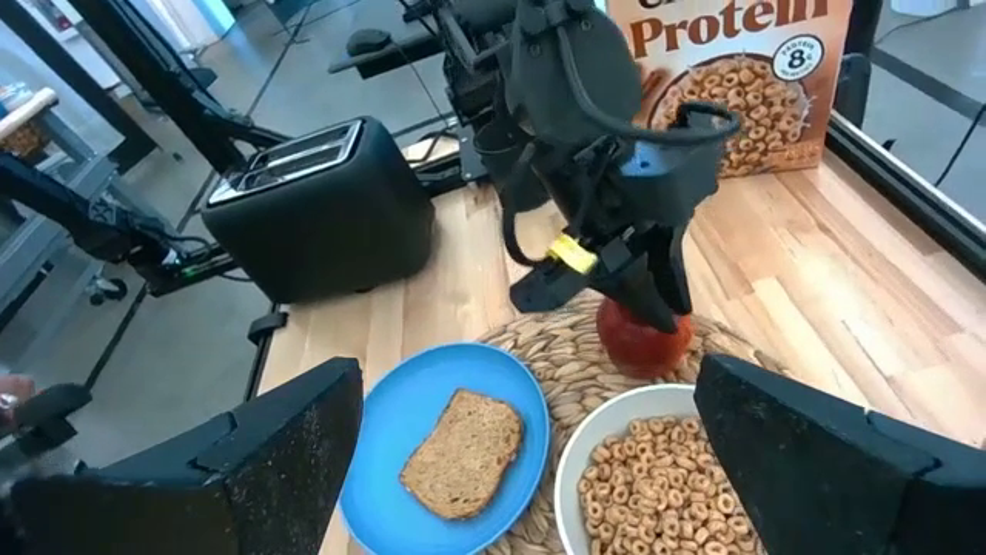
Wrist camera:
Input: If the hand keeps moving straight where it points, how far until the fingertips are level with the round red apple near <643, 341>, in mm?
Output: approx. 247 millimeters
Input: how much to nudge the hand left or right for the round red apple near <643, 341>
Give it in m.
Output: 0.109 meters right
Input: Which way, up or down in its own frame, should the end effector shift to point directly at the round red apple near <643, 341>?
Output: down
